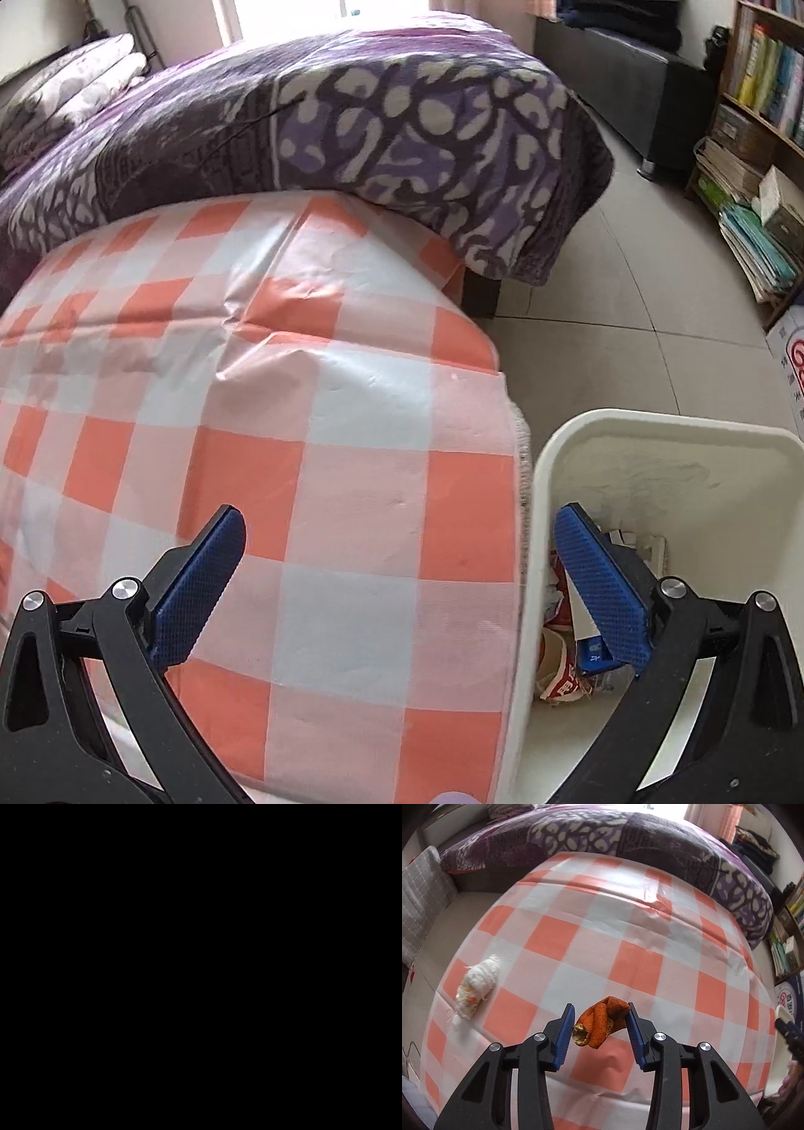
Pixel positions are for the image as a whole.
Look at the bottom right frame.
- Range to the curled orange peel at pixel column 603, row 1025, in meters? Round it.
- ~0.10 meters
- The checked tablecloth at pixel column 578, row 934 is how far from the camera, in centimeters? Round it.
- ~19 centimeters
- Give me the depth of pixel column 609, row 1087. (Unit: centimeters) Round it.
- ~12 centimeters
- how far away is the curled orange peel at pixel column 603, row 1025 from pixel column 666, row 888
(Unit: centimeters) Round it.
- ~27 centimeters
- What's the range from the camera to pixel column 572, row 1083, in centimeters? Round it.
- ~12 centimeters
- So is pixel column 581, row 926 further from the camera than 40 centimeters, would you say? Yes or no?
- No
